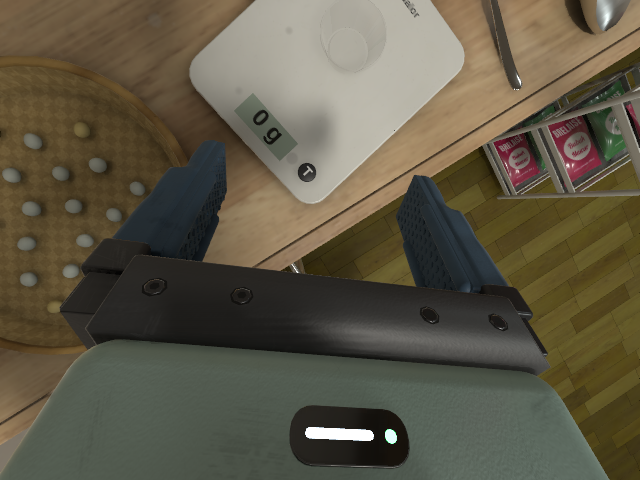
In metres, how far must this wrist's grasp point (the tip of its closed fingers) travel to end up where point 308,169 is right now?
0.127

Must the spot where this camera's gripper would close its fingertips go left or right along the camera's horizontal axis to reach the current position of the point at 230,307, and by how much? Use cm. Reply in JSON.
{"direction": "left", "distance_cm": 1.8}

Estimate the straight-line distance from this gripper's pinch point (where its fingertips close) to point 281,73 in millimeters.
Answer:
168

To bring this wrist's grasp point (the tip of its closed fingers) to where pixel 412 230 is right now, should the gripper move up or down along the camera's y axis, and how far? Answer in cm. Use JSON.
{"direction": "down", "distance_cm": 2.5}

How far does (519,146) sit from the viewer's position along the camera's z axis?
1.075m

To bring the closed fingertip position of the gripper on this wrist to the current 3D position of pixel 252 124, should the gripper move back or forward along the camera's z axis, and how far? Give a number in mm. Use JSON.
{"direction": "forward", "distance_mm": 112}

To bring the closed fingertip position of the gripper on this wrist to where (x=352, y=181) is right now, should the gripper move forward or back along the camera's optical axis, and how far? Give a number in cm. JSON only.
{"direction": "forward", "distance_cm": 14.8}

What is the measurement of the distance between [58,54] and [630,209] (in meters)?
1.894

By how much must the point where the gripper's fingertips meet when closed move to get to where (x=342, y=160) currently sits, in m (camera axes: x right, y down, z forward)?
(0.023, -0.047, 0.126)

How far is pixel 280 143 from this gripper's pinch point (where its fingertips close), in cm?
13.7

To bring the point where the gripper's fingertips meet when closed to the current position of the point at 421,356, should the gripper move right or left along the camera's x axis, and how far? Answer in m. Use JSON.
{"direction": "right", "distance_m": 0.021}

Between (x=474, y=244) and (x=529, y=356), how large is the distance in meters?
0.053

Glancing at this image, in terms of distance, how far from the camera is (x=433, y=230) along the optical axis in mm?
115

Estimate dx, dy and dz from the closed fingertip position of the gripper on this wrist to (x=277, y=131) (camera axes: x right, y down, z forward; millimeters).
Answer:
(-39, -71, 116)

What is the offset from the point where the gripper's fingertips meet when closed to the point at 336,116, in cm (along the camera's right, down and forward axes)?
(1.6, -8.7, 12.1)

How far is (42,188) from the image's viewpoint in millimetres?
262

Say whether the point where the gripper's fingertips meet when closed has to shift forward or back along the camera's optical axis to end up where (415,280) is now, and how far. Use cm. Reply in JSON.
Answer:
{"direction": "back", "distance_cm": 2.6}

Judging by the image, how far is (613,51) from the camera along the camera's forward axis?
31.7 cm

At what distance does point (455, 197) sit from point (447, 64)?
3.208ft

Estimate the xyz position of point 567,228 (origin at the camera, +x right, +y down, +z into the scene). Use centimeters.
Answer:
(107.2, -5.0, 123.4)
